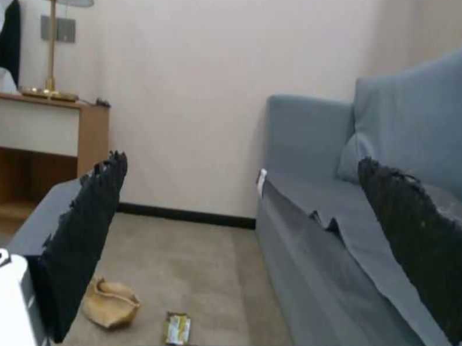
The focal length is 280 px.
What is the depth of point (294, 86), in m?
1.567
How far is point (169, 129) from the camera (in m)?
1.575
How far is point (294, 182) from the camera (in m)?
1.152
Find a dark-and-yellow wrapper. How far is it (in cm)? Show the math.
Position in the image: (178, 328)
Endpoints: (164, 327), (190, 330)
Size in pixels = √((190 − 164)² + (330 − 327)²) = 26 px
Actual size ≈ 7.4 cm
Distance from the camera = focal length × actual size ÷ size in pixels = 280 × 7.4 ÷ 26 = 79.7 cm
